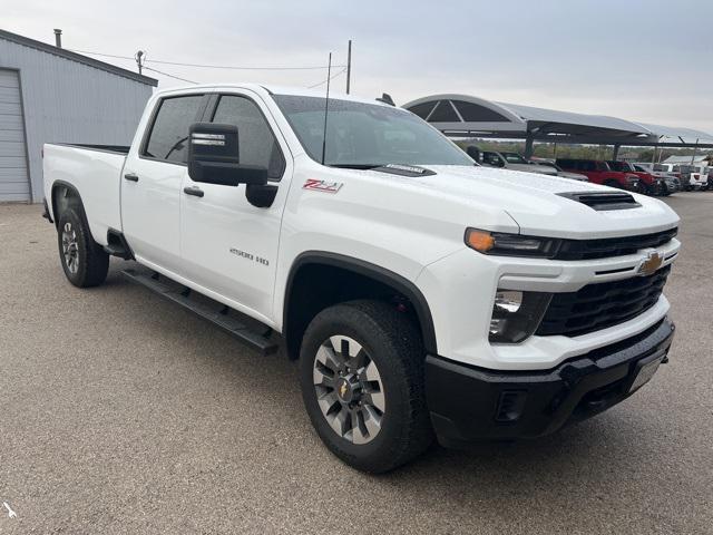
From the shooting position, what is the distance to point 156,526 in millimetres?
2477

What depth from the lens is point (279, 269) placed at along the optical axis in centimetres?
320

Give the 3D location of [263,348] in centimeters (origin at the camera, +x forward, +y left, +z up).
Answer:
(331, 54, -47)

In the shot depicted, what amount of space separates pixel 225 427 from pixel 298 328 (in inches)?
28.3

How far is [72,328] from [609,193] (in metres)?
4.28

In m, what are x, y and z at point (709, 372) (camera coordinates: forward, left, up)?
(4.49, -2.76, -0.82)

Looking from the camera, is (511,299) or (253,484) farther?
(253,484)

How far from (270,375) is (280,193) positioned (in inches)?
59.2

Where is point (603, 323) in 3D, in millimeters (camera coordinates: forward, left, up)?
(2623, -1129, -257)

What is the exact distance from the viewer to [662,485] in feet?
9.75

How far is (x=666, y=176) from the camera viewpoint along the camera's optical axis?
26.8 m

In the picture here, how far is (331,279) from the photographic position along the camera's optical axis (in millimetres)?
3213

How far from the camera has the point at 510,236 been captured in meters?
2.28

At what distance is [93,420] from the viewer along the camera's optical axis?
3.33 meters

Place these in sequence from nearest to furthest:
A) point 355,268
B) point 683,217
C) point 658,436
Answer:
point 355,268, point 658,436, point 683,217

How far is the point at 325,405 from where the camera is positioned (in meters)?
3.06

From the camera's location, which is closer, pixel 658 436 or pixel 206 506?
pixel 206 506

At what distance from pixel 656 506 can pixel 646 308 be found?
972mm

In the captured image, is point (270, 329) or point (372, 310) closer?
point (372, 310)

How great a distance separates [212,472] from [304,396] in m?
0.62

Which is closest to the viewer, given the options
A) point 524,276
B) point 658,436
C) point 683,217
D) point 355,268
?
point 524,276

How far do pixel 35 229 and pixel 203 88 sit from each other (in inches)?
292

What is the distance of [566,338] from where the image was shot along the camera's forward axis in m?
2.41
